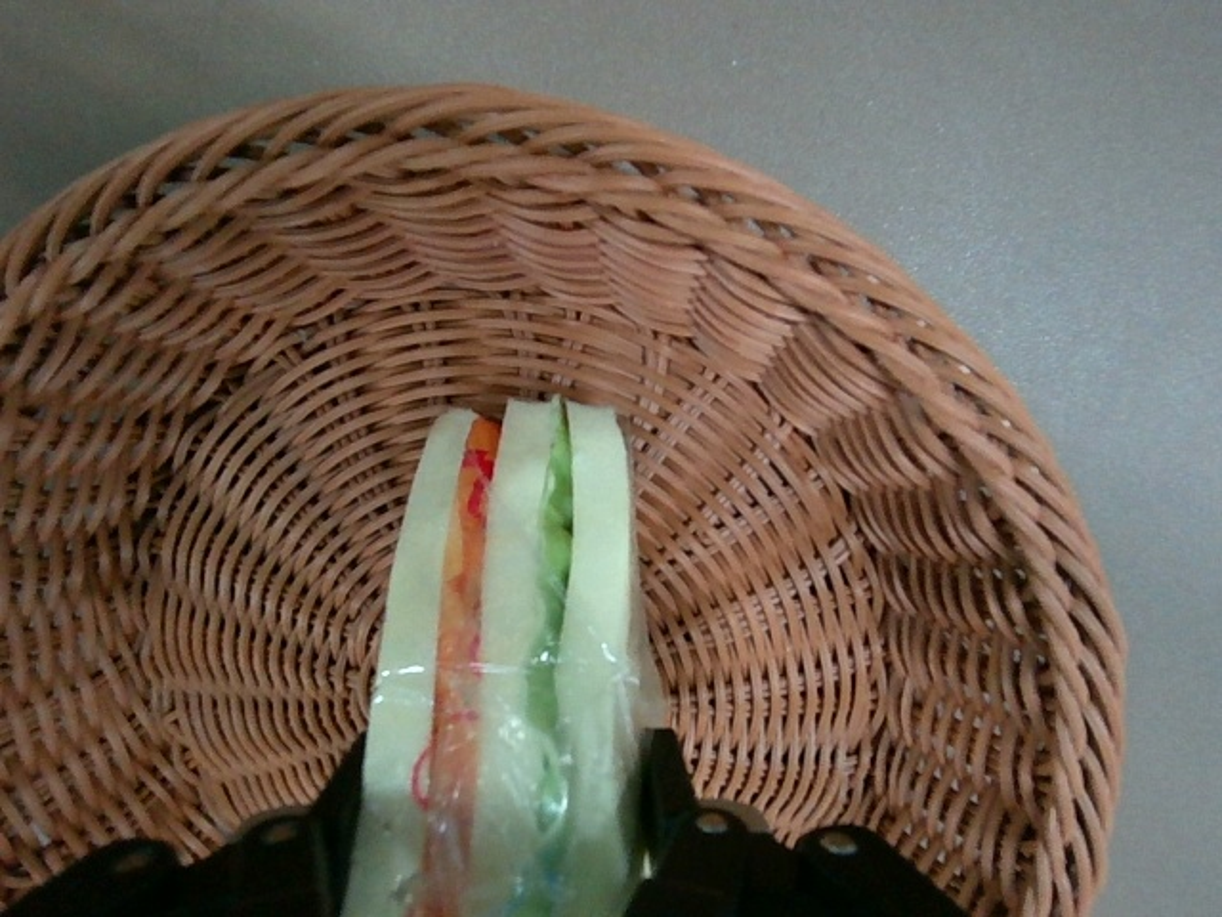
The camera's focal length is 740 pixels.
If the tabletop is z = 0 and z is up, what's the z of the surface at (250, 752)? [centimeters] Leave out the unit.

1.6

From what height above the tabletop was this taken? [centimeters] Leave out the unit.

19.5

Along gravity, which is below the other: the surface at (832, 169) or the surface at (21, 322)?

surface at (832, 169)

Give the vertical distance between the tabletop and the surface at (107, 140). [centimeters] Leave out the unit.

0.0

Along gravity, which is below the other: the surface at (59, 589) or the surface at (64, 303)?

surface at (59, 589)

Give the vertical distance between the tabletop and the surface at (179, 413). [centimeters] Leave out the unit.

1.5

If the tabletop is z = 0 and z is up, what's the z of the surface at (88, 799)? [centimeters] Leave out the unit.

3.1

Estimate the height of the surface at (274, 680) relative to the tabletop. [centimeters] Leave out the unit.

1.6

